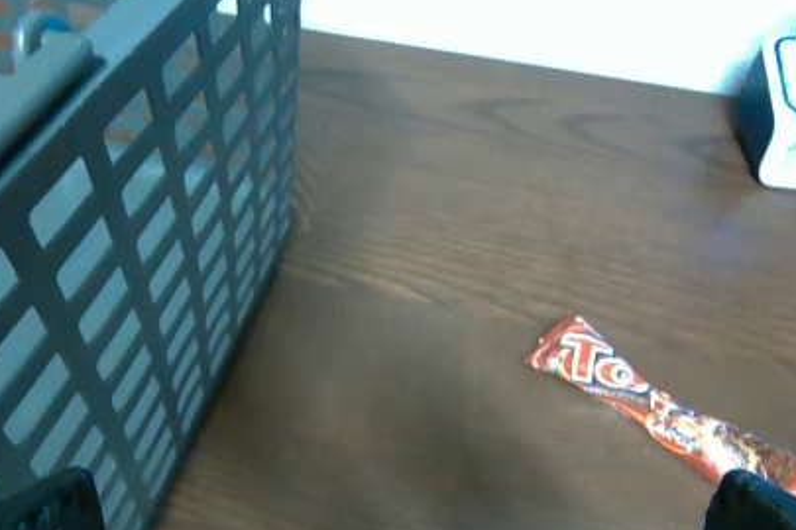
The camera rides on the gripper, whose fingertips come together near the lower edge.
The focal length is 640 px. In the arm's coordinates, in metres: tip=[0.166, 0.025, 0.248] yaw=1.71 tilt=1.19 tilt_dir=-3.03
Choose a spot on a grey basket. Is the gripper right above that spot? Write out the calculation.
Grey basket: pixel (16, 289)
Spot straight below the gripper: below the picture
Error right in the picture: about -0.092 m
Error up in the picture: about 0.063 m
Picture right, in the arm's axes = (cos(yaw), sin(yaw)) = (cos(1.71), sin(1.71)) = (-0.139, 0.990)
Picture up, in the arm's axes = (-sin(yaw), cos(yaw)) = (-0.990, -0.139)
Move = error right * picture right + error up * picture up = -0.092 * (-0.139, 0.990) + 0.063 * (-0.990, -0.139) = (-0.050, -0.100) m
Goal = tip + move = (0.166, 0.025) + (-0.050, -0.100) = (0.116, -0.075) m
Distance to move = sqrt((-0.050)^2 + (-0.100)^2) = 0.112 m
Lined up (within 0.02 m)? 0.112 >= 0.02, so no
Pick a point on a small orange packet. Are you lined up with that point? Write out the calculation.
Small orange packet: pixel (572, 356)
Spot straight below the gripper: below the picture
Error right in the picture: about 0.131 m
Error up in the picture: about 0.205 m
Picture right, in the arm's axes = (cos(yaw), sin(yaw)) = (cos(1.71), sin(1.71)) = (-0.139, 0.990)
Picture up, in the arm's axes = (-sin(yaw), cos(yaw)) = (-0.990, -0.139)
Move = error right * picture right + error up * picture up = 0.131 * (-0.139, 0.990) + 0.205 * (-0.990, -0.139) = (-0.221, 0.101) m
Goal = tip + move = (0.166, 0.025) + (-0.221, 0.101) = (-0.055, 0.126) m
Distance to move = sqrt((-0.221)^2 + 0.101^2) = 0.243 m
Lined up (within 0.02 m)? 0.243 >= 0.02, so no
